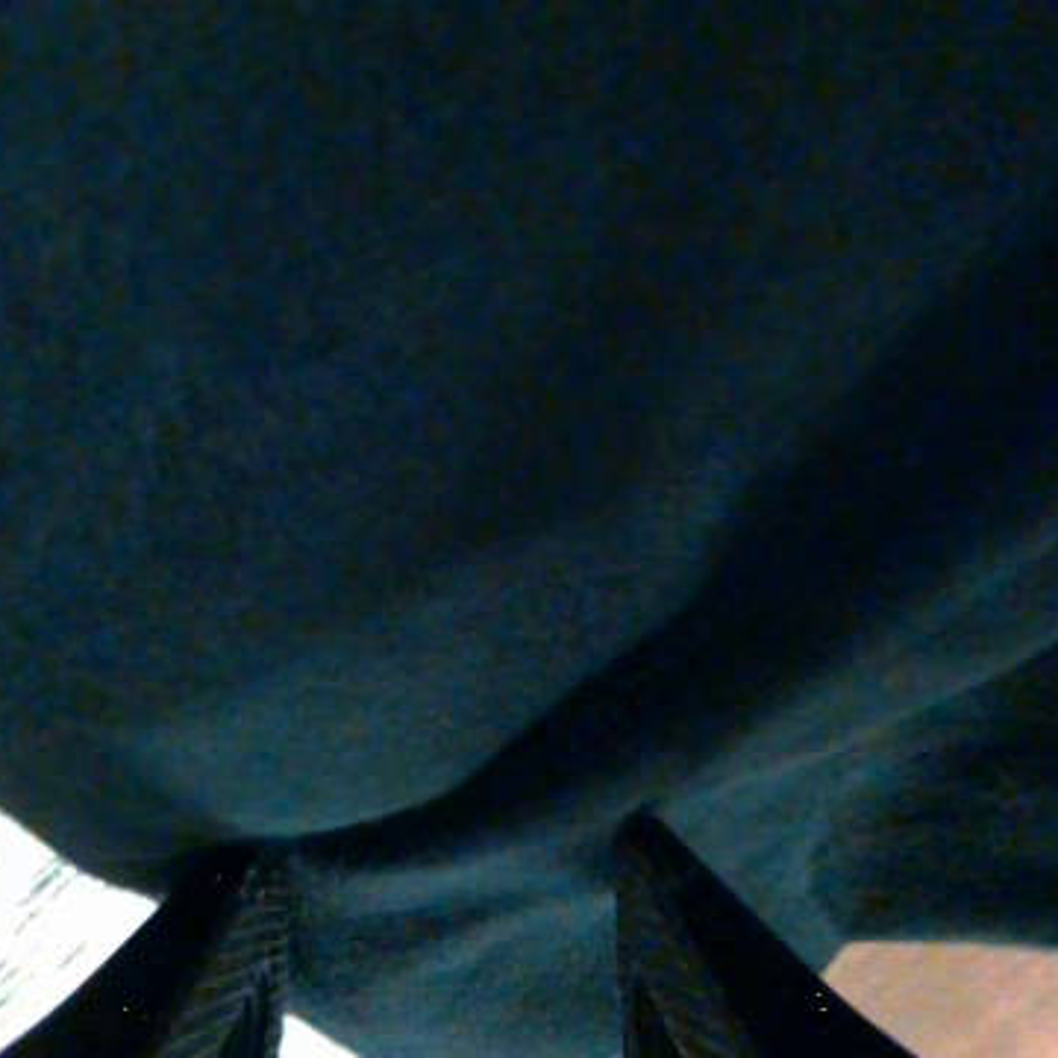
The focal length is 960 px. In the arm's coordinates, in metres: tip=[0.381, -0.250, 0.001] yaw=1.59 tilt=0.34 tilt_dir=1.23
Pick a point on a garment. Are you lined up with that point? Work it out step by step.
Garment: pixel (404, 436)
Going straight down, the gripper lands at: (432, 828)
Offset right in the image ≈ -0.001 m
Offset up in the image ≈ 0.044 m
Image right, in the arm's axes = (cos(yaw), sin(yaw)) = (cos(1.59), sin(1.59)) = (-0.019, 1.000)
Image up, in the arm's axes = (-sin(yaw), cos(yaw)) = (-1.000, -0.019)
Move = offset right · image right + offset up · image up = -0.001 · (-0.019, 1.000) + 0.044 · (-1.000, -0.019) = (-0.044, -0.002) m
New position = tip + move = (0.381, -0.250) + (-0.044, -0.002) = (0.337, -0.252) m
Distance to move = √((-0.044)² + (-0.002)²) = 0.044 m
Lined up (within 0.02 m)? 0.044 ≥ 0.02, so no
